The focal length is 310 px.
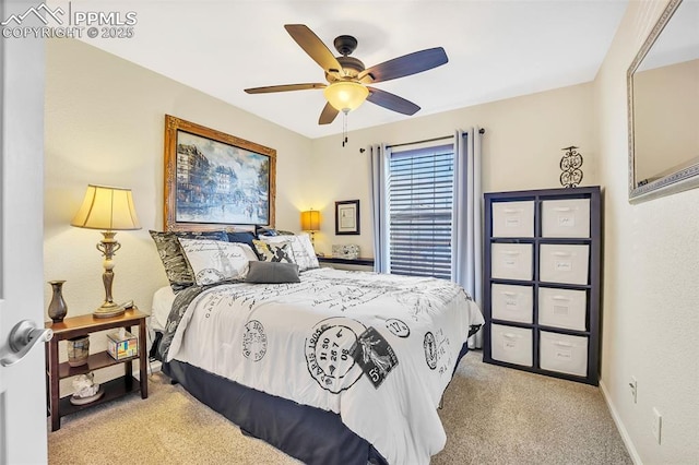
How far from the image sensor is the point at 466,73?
2756 millimetres

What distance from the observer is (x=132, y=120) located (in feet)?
8.47

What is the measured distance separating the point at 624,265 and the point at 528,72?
180 cm

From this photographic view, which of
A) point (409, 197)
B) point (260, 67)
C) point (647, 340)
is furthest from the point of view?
point (409, 197)

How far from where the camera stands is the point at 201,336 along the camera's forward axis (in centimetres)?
204

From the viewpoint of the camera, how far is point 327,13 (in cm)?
199

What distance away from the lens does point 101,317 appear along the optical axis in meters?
2.13

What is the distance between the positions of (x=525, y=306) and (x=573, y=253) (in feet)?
1.97

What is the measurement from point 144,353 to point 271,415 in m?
1.19

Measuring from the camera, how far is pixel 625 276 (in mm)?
1931

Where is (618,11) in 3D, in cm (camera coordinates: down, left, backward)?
(-140, -170, -195)

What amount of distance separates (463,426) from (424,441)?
76cm

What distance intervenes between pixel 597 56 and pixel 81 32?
3.90 metres

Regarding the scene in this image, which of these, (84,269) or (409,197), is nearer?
(84,269)

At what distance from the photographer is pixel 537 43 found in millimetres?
2307

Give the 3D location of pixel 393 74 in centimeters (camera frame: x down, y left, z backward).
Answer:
(-105, -29, -205)

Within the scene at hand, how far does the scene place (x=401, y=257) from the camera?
3979 mm

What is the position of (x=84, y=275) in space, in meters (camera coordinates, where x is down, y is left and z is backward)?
(0.32, 1.97, -2.30)

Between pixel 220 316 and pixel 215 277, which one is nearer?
pixel 220 316

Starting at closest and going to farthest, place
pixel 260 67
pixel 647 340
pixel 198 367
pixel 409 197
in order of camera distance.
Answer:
pixel 647 340 → pixel 198 367 → pixel 260 67 → pixel 409 197

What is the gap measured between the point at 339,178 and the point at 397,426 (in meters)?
3.47

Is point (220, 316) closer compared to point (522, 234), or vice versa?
point (220, 316)

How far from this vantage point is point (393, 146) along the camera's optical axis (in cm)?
393
